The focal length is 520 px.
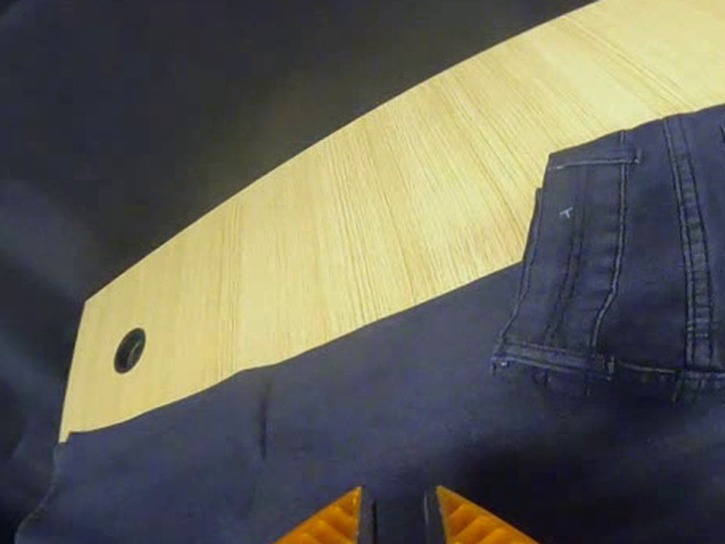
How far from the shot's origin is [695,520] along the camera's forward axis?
0.100 metres

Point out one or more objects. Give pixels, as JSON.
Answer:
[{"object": "light wooden table", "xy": [395, 190]}]

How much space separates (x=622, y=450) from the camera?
0.126m

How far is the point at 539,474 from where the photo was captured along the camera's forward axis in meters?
0.138

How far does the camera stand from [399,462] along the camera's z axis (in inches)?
6.63

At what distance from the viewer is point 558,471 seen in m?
0.135

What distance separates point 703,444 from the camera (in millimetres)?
112

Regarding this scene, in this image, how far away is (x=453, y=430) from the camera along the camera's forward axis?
0.165 metres
